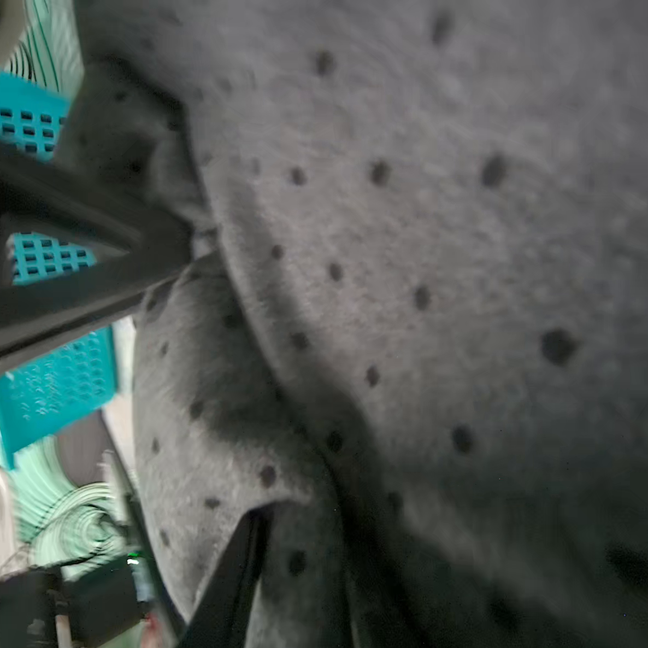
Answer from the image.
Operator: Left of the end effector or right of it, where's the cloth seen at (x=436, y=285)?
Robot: Right.
